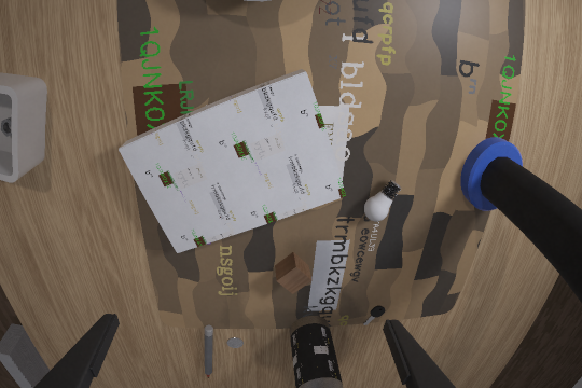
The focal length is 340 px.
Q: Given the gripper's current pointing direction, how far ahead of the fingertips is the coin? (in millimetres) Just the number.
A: 243
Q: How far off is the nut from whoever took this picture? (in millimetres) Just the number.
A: 318
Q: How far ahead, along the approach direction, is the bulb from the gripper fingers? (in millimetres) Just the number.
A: 219
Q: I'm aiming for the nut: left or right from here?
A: left
